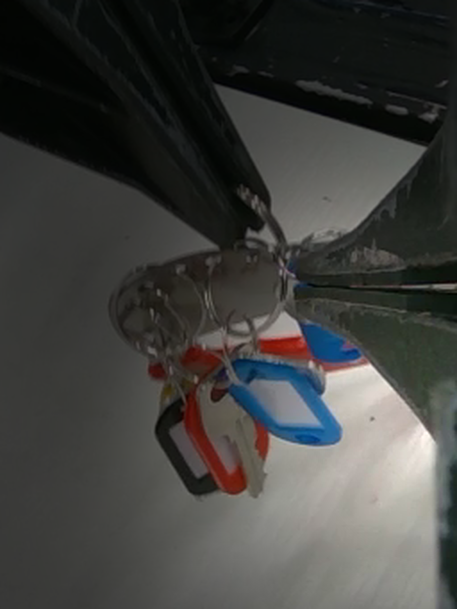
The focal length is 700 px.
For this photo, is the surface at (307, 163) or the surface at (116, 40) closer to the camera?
surface at (116, 40)
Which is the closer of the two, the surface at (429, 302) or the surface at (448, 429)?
surface at (448, 429)
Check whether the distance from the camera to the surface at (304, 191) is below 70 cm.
Yes
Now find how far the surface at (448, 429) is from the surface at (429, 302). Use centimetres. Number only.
5
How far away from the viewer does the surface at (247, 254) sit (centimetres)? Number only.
15
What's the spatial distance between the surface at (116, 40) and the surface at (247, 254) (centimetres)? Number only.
5
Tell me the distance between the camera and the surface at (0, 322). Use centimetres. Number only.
36
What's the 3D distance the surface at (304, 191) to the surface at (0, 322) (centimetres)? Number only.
17
